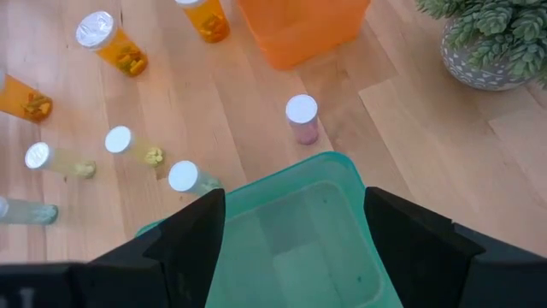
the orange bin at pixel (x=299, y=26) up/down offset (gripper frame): up: 0.076 m
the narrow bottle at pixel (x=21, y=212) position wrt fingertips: left: 0.264 m, down: 0.097 m, forward: 0.141 m
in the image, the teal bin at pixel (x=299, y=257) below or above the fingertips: below
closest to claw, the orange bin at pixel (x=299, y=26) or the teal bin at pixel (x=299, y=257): the teal bin
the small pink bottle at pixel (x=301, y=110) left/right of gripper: right
